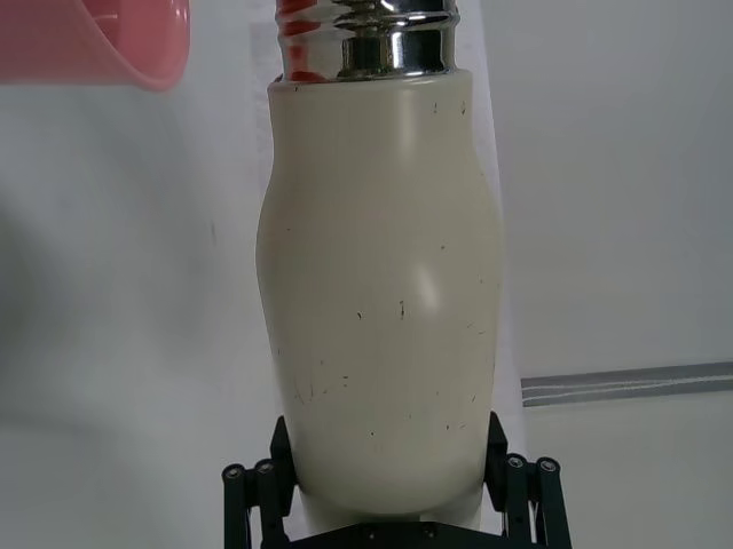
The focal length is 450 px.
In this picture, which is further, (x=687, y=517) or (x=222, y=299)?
(x=687, y=517)

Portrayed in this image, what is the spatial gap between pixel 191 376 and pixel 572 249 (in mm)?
634

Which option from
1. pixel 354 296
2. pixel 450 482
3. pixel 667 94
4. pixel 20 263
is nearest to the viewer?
pixel 354 296

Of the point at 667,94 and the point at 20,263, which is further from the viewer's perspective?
the point at 667,94

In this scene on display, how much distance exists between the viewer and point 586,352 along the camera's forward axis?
29.22 inches

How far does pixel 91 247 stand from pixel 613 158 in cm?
75.8

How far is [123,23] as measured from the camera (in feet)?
0.38

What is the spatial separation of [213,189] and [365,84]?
0.31m

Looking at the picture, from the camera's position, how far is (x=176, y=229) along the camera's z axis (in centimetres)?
30.2

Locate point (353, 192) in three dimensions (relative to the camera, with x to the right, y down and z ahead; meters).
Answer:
(-0.004, -0.021, 0.104)

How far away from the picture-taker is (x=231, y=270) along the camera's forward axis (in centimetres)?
40.7

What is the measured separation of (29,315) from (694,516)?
0.95 meters

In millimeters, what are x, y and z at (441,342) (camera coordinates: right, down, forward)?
(19, 16, 118)

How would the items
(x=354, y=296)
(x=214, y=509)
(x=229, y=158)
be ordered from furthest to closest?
(x=229, y=158) → (x=214, y=509) → (x=354, y=296)

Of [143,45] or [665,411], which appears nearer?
[143,45]

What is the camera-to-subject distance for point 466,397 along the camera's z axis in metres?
0.13

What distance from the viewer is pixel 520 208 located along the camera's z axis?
0.73 metres

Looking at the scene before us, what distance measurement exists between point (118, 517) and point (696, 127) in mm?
893

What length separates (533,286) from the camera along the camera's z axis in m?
0.74

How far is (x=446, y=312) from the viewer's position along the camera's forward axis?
0.375 feet

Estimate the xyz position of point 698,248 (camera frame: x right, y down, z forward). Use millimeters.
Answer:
(534, -54, 728)

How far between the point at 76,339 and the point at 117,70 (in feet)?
0.48

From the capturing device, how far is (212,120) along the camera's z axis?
392 millimetres
